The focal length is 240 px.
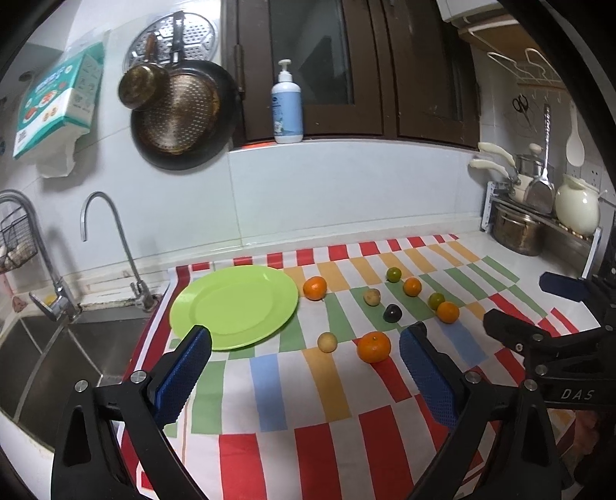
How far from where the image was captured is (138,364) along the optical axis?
10.30 inches

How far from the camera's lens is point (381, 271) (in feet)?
1.475

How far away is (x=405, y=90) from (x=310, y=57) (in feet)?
0.838

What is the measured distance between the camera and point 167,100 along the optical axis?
0.954 ft

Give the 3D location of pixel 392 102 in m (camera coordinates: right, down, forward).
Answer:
(0.219, -0.400, 0.470)

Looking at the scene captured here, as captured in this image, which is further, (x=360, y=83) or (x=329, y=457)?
(x=360, y=83)

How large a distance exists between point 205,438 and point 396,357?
243 millimetres

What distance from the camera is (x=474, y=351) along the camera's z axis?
0.245 m

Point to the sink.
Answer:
(57,358)

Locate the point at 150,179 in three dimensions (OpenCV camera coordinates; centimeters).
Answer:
(-31.5, -16.8, 38.6)

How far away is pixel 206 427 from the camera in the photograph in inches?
7.52

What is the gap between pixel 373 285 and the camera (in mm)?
409

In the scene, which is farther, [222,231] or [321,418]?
[222,231]

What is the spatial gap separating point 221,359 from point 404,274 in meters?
0.357

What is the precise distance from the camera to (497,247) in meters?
0.502

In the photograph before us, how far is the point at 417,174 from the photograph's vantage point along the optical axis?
502 millimetres

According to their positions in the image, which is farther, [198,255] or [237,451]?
[198,255]

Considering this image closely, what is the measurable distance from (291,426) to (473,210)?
0.739 metres
